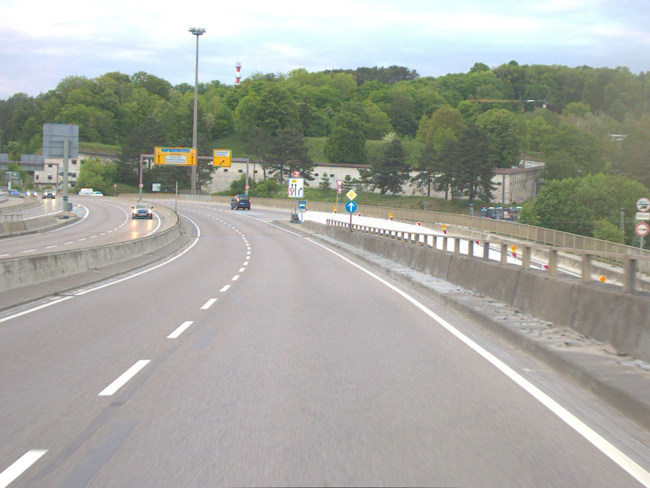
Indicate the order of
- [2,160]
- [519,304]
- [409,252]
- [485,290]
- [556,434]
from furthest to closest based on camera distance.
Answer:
1. [2,160]
2. [409,252]
3. [485,290]
4. [519,304]
5. [556,434]

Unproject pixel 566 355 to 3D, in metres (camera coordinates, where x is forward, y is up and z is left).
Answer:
(14.00, -1.12, -2.44)

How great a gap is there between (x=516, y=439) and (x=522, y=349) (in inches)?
267

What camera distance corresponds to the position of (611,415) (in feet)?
36.1

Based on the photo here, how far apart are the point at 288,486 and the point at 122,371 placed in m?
6.21

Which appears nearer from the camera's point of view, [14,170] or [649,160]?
[649,160]

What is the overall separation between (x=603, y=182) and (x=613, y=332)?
152 feet

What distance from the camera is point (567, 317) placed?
58.7 feet

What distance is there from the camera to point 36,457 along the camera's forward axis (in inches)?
352

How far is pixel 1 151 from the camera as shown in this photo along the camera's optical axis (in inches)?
3074

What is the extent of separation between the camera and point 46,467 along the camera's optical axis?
8.61 metres

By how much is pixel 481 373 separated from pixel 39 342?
598 centimetres

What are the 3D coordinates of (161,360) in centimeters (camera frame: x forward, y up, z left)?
(1502, -125, 176)

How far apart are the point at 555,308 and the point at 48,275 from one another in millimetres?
14073

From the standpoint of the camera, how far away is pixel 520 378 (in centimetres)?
1345

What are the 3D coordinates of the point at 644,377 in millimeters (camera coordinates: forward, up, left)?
(12185, -1163, -2797)

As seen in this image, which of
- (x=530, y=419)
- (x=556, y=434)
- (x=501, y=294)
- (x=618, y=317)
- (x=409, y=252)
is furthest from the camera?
(x=409, y=252)

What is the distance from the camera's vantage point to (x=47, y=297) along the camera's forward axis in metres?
25.9

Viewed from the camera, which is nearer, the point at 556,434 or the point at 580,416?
the point at 556,434

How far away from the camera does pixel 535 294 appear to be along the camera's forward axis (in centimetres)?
2057

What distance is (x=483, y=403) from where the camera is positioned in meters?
11.7

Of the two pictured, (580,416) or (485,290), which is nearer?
(580,416)

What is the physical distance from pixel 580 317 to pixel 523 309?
14.2 feet
